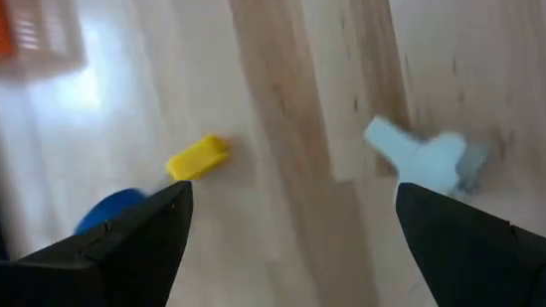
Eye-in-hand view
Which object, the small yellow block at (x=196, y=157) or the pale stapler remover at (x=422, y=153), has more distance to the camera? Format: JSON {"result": "small yellow block"}
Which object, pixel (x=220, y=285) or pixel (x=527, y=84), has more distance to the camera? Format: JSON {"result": "pixel (x=220, y=285)"}
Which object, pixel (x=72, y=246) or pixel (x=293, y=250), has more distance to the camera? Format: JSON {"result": "pixel (x=293, y=250)"}
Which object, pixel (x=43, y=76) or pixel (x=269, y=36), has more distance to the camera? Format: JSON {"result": "pixel (x=43, y=76)"}
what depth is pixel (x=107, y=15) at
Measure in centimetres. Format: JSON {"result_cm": 23.2}
